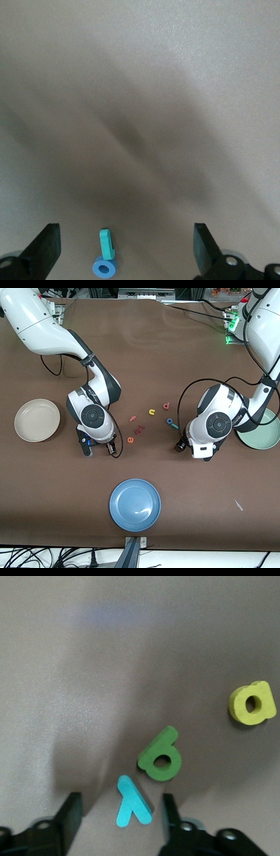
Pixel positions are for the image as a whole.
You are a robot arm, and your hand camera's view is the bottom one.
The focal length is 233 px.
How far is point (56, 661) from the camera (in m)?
0.143
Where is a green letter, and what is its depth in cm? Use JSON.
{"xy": [161, 754], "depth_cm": 15.2}
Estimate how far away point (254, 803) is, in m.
0.161
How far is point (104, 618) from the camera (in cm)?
13.9
